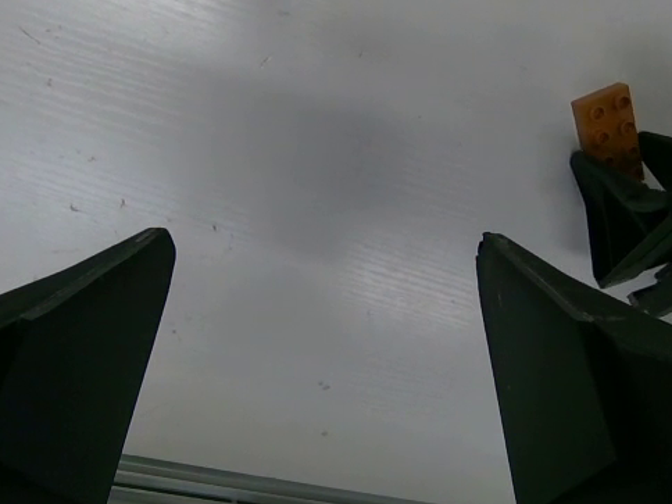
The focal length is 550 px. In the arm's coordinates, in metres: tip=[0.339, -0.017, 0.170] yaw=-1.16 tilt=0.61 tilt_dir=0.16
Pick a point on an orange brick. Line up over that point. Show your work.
Orange brick: pixel (603, 114)
Spot straight below the gripper: (280, 131)
Gap right in the picture: about 0.185 m
Gap up in the picture: about 0.008 m
Picture right, in the arm's axes = (cos(yaw), sin(yaw)) = (cos(-1.16), sin(-1.16)) = (0.399, -0.917)
Picture up, in the arm's axes = (-sin(yaw), cos(yaw)) = (0.917, 0.399)
Move = gap right * picture right + gap up * picture up = 0.185 * (0.399, -0.917) + 0.008 * (0.917, 0.399) = (0.081, -0.166) m
New position = tip + move = (0.339, -0.017) + (0.081, -0.166) = (0.420, -0.183) m
Length of the move = sqrt(0.081^2 + (-0.166)^2) = 0.185 m
Lined up before the move (within 0.02 m)? 0.185 >= 0.02, so no
